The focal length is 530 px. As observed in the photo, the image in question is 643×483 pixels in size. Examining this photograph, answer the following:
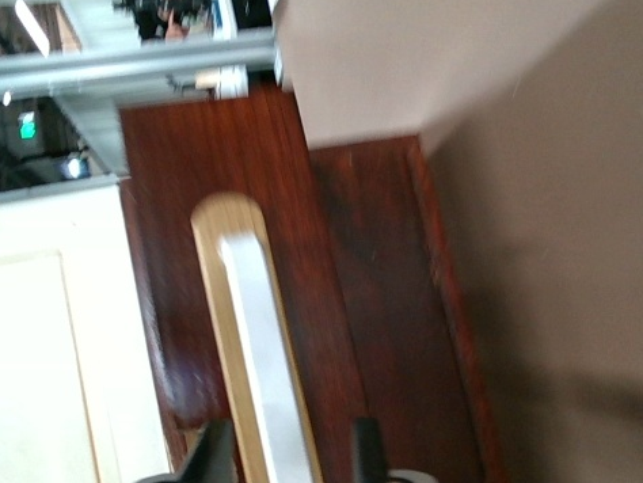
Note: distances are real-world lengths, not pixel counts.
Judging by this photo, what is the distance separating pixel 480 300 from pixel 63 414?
0.859 feet

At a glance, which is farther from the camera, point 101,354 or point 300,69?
point 300,69

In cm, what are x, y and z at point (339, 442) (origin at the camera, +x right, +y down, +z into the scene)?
(0.9, 10.1, 26.0)

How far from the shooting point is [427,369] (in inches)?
13.79

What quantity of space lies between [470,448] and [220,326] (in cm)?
21.9

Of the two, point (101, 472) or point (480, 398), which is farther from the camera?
point (480, 398)

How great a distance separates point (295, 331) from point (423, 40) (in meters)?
0.199

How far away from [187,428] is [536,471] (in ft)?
0.654

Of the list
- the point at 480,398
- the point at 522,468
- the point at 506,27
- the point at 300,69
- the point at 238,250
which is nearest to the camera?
the point at 238,250

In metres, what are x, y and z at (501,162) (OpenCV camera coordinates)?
(0.093, -0.041, 0.273)

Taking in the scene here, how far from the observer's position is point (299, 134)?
0.280 metres

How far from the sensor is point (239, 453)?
0.207 m

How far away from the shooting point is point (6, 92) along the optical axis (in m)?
0.745

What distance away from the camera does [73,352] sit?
31.5cm

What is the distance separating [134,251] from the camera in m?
0.326

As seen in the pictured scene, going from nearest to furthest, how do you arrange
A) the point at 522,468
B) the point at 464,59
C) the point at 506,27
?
the point at 506,27
the point at 464,59
the point at 522,468

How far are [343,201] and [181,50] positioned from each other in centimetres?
56.3

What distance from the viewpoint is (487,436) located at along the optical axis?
1.145ft

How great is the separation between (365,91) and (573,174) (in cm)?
26.2

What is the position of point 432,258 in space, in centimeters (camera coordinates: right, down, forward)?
(7.6, 1.2, 36.0)

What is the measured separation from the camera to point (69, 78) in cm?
76.0

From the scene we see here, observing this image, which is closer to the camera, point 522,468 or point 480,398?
point 522,468

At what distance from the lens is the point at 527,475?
313 mm
